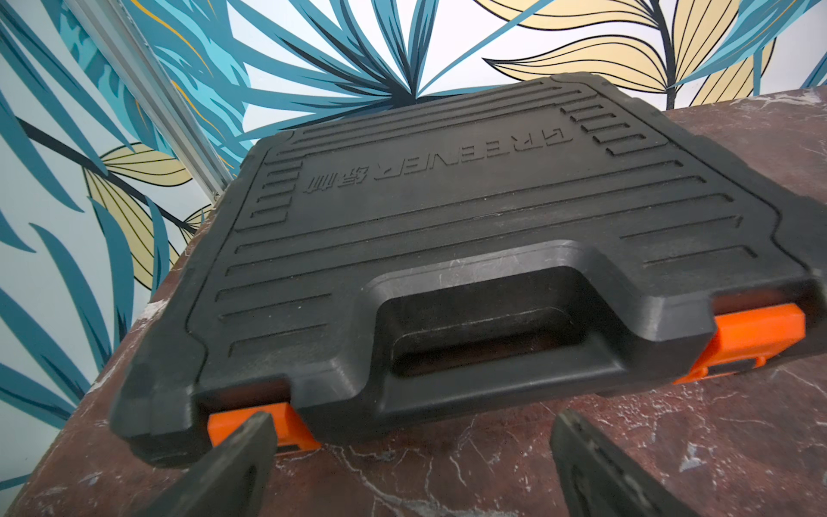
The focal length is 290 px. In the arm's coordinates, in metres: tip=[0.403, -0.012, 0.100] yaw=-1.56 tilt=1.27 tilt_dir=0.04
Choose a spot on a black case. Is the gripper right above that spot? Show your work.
Black case: pixel (446, 214)
Where the gripper would land: (430, 482)
Offset right in the image ~ 0.021 m
Offset up in the image ~ 0.113 m
Image right, in the arm's axes = (cos(yaw), sin(yaw)) = (cos(-1.56), sin(-1.56)) = (0.011, -1.000)
Image up, in the arm's axes = (-sin(yaw), cos(yaw)) = (1.000, 0.011)
Move = offset right * image right + offset up * image up = 0.021 * (0.011, -1.000) + 0.113 * (1.000, 0.011) = (0.113, -0.020) m
Target = tip + move = (0.403, -0.012) + (0.113, -0.020) = (0.516, -0.032) m
Distance to move = sqrt(0.113**2 + (-0.020)**2) = 0.115 m
Lined up (within 0.02 m)? 0.115 >= 0.02, so no
